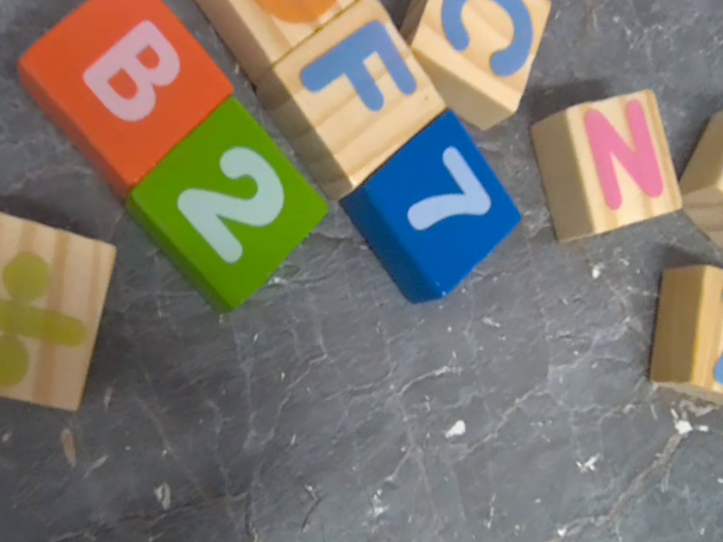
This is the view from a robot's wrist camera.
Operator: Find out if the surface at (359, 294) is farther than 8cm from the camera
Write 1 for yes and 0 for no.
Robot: 1
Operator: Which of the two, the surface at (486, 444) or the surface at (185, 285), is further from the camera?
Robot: surface at (486, 444)
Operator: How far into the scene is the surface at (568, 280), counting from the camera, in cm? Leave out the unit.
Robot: 18.0
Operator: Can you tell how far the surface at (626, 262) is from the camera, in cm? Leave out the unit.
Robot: 18.9
